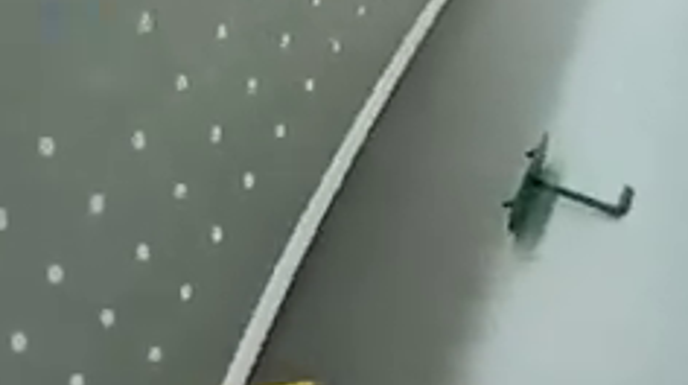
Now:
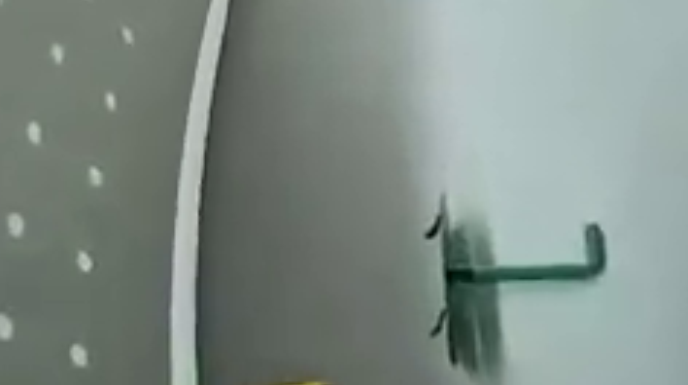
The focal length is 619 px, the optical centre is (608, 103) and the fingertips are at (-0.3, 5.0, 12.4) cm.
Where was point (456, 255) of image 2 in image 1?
[538, 172]
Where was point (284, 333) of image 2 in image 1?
[395, 215]
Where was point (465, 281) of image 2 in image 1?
[536, 187]
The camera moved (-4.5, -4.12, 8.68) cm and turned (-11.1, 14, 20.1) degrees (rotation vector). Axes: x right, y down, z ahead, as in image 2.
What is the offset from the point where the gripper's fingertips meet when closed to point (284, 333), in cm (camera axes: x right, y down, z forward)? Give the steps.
Match in image 1: (395, 215)
Lens distortion: too large to triangulate
Depth by eye: about 15.4 cm
Right of the camera: about -9.5 cm
Down from the camera: about 6.8 cm
Offset = (right, down, depth) - fingertips = (-9.5, 6.8, 15.4) - (-0.3, 5.0, 12.4) = (-9.2, 1.8, 3.0) cm
Between the fingers? no
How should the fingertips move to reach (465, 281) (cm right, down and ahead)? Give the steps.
Match in image 1: (536, 187)
Lens distortion: small
Without the rotation = (536, 187) rotated by (11.1, -14, -20.1) degrees = (394, 117)
Parallax in y = 117 - 281 = -164 px
Pixels from centre = 117 - 103 = 14 px
Depth = (focal length * move down - pixels from centre * move ahead) / parallax = (619 * (-4.12) - 14 * 8.68) / (-164) = (-2550.28 - 121.52) / (-164) = -2671.8 / (-164) = 16.3 cm
Right of the camera: about -4.0 cm
Down from the camera: about 4.9 cm
Offset = (right, down, depth) - fingertips = (-4.0, 4.9, 16.3) - (-0.3, 5.0, 12.4) = (-3.7, -0.1, 3.9) cm
Between the fingers? no
